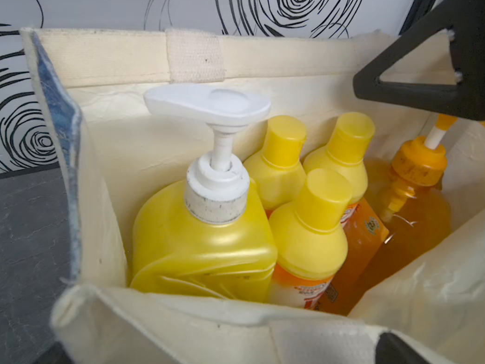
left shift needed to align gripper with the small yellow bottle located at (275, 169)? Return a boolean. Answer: False
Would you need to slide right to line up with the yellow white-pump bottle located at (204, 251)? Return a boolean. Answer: False
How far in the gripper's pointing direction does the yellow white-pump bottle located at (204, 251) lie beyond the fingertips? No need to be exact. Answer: The yellow white-pump bottle located at (204, 251): 0.07 m.
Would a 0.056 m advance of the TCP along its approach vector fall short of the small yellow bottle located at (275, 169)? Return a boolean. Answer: True
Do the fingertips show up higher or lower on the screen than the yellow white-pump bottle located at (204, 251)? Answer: In the picture, the fingertips appear lower than the yellow white-pump bottle located at (204, 251).
